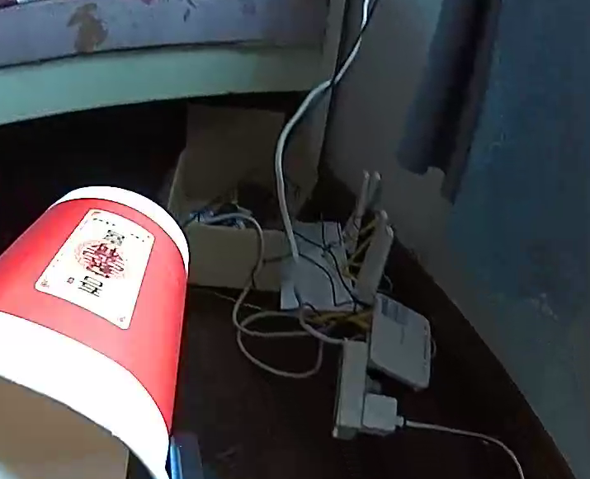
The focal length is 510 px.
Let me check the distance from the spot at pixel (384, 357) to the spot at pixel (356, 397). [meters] Around 0.10 meters, point to point.
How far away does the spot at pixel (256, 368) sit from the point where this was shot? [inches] Roughly 29 inches.
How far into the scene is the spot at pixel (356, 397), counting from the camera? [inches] Close to 26 inches.
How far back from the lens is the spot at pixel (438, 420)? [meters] 0.70 meters.
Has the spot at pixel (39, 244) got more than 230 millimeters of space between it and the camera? No.
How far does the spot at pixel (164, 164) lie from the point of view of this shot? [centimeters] Around 109 centimeters.
